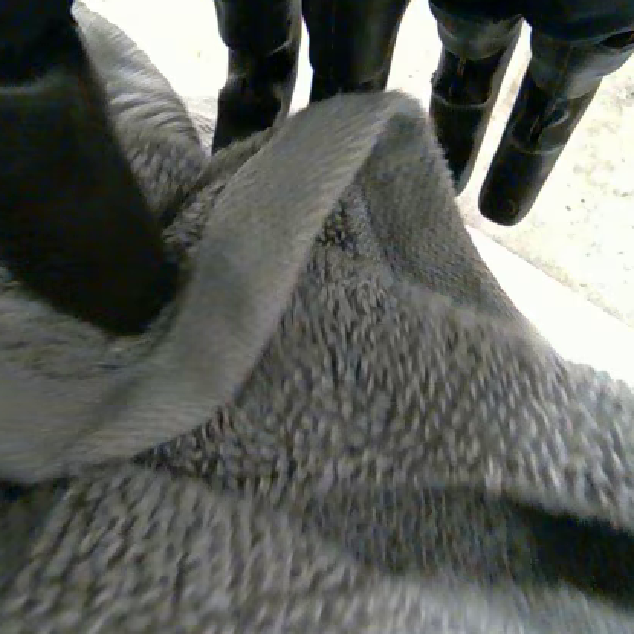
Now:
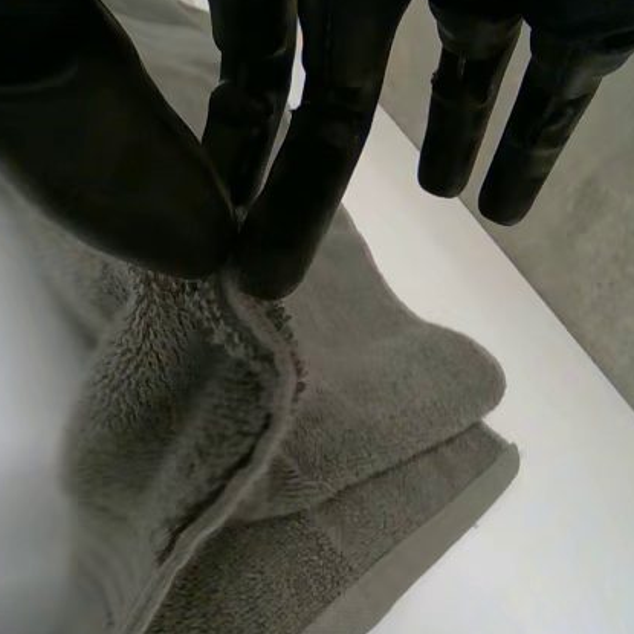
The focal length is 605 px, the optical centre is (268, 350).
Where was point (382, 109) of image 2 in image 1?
hidden
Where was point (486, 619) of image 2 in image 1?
out of view
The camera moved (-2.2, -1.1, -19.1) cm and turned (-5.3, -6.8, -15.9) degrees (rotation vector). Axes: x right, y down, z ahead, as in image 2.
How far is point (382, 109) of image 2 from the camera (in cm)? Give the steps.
In image 1: hidden, so can't triangulate
Depth by eye ≈ 82.6 cm
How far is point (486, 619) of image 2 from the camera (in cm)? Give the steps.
In image 1: out of view, so can't triangulate
Depth by eye ≈ 37.0 cm
